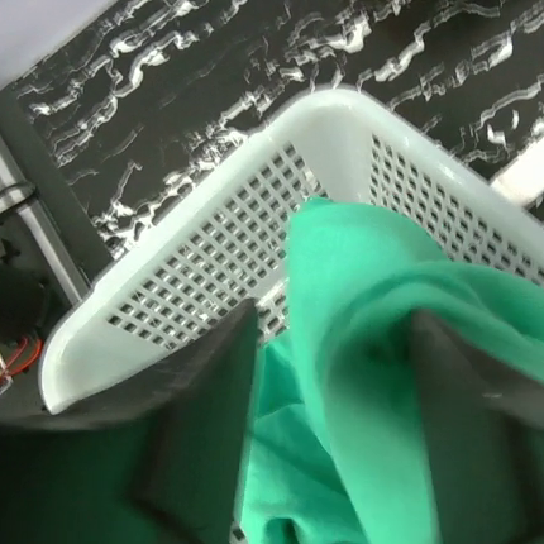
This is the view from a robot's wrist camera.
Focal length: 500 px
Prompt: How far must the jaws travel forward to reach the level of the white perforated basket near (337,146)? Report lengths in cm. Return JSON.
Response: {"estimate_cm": 18.2}

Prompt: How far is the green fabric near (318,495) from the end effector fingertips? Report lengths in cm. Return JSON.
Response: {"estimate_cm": 12.8}

